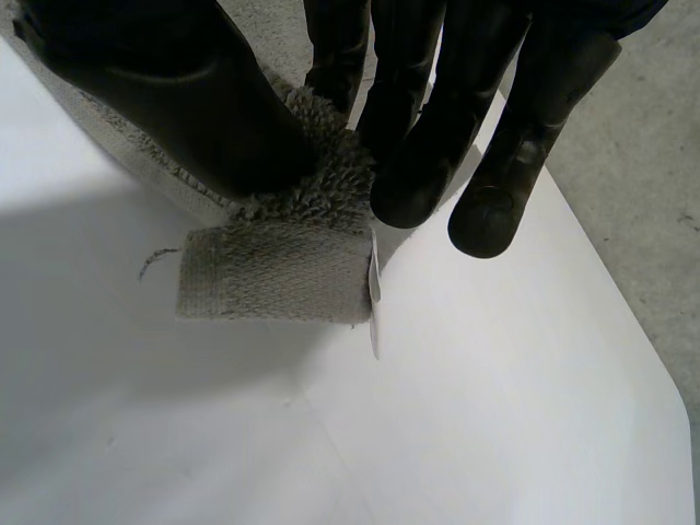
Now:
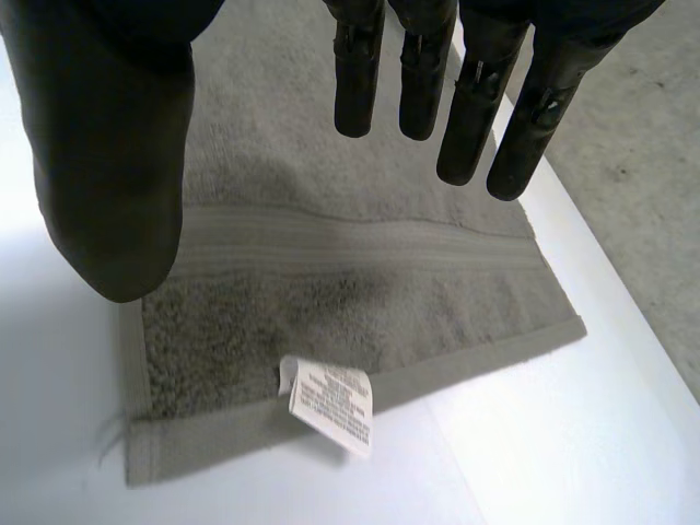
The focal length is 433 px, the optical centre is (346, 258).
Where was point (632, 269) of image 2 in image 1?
[586, 203]
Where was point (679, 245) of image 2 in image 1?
[635, 175]
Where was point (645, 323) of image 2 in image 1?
[599, 259]
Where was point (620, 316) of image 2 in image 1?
[573, 257]
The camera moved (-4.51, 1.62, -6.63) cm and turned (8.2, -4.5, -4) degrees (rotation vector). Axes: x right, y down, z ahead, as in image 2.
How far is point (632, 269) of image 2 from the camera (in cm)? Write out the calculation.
Match in image 1: (586, 203)
Lens distortion: small
With the camera's turn undone = (586, 203) rotated by (-8.2, 4.5, 4) degrees = (632, 283)
Parallax in y = 283 - 269 = 14 px
Pixels from centre = 283 - 258 = 25 px
Depth = (focal length * move down - pixels from centre * move ahead) / parallax = (433 * 1.62 - 25 * (-6.63)) / 14 = (701.46 - (-165.75)) / 14 = 867.21 / 14 = 61.9 cm
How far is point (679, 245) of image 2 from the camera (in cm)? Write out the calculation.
Match in image 1: (635, 175)
Lens distortion: small
With the camera's turn undone = (635, 175) rotated by (-8.2, 4.5, 4) degrees = (686, 257)
Parallax in y = 257 - 245 = 12 px
Pixels from centre = 257 - 258 = -1 px
Depth = (focal length * move down - pixels from centre * move ahead) / parallax = (433 * 1.62 - (-1) * (-6.63)) / 12 = (701.46 - 6.63) / 12 = 694.83 / 12 = 57.9 cm
